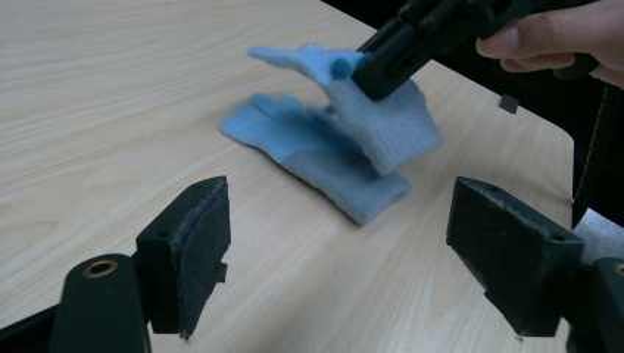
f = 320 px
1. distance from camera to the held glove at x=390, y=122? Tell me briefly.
It's roughly 18.0 cm from the lens.
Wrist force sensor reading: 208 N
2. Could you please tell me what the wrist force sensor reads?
208 N
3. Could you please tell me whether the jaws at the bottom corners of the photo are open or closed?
They are open.
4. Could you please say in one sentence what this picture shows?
A black gripping tool near a person's hand holds one blue and grey glove above another on a light wooden table, seen from between two dark gripper jaws.
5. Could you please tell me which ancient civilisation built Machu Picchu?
Machu Picchu was built by the Inca civilisation.
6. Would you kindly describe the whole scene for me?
A pair of blue and grey knitted gloves is on a table with a light wood-grain surface, one lying flat and the other being lifted by a black gripping tool. Part of a person's hand is visible at the upper right, next to the tool. Two dark gripper jaws frame the bottom corners of the view.
